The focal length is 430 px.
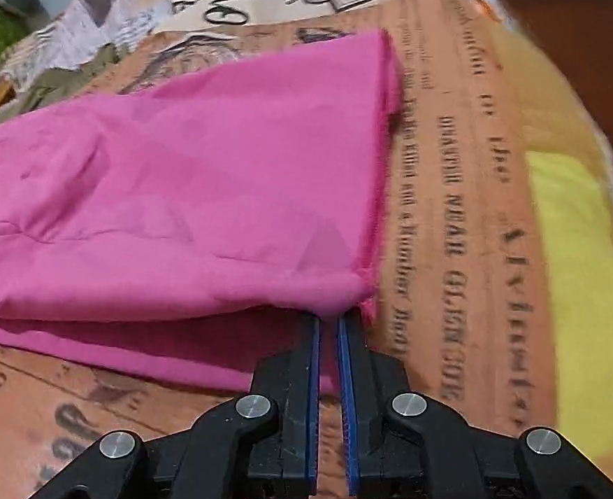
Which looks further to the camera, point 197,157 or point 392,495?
point 197,157

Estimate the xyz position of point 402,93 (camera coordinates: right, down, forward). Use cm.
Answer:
(6.6, -10.7, 27.8)

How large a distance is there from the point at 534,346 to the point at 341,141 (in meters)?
0.15

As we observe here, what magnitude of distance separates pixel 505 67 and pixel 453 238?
17.1 centimetres

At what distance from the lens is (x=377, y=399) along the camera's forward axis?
0.08 m

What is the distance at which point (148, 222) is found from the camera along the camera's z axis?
203 mm

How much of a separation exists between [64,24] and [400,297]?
32.38 inches

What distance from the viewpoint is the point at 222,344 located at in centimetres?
16.8

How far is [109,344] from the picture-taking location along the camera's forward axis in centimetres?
18.1

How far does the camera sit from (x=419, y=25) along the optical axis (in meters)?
0.31

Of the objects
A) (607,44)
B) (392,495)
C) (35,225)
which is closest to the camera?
(392,495)

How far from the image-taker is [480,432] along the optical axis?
0.07 m

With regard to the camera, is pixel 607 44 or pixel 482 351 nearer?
pixel 482 351

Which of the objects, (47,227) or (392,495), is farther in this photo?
(47,227)

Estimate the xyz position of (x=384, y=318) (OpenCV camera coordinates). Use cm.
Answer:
(3.4, 3.1, 18.6)

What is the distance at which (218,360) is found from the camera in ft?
0.55

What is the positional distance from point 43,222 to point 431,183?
22.3cm

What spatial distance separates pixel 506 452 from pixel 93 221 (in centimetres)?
21.7

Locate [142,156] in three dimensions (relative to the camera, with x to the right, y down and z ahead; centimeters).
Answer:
(-9.8, -5.4, 24.0)

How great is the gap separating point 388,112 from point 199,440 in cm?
22.9

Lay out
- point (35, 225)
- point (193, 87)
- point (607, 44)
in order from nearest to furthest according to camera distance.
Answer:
point (35, 225), point (193, 87), point (607, 44)

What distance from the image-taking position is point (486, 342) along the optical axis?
0.567 feet

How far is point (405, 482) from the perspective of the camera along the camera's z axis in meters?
0.07
